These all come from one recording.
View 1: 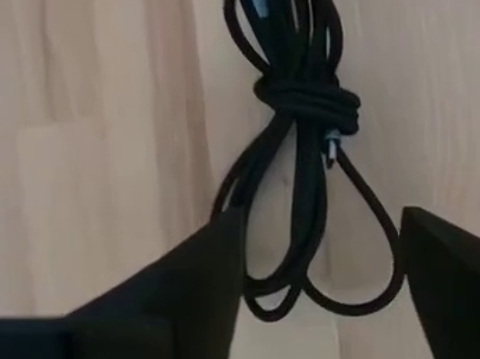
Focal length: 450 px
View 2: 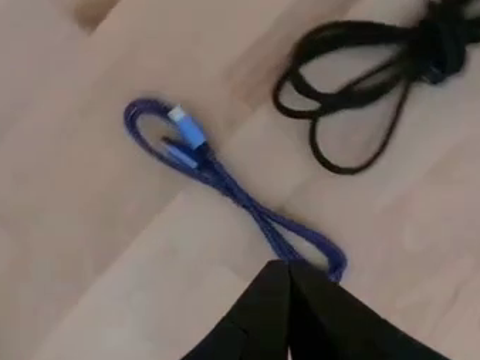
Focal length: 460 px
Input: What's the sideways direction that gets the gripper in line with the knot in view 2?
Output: right
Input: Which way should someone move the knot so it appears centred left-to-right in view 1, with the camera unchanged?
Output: left
